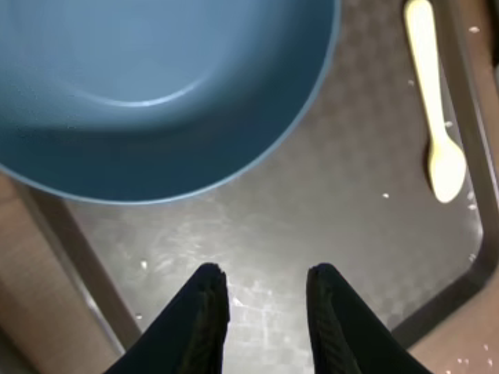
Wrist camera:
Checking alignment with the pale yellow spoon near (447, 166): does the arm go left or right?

Right.

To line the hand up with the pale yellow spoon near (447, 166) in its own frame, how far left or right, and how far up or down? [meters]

0.142 m to the right / 0.106 m down.

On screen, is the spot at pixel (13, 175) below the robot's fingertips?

No.

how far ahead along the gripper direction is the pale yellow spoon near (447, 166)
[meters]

Around 0.226 m.

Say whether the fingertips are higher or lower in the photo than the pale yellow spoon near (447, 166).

Lower.

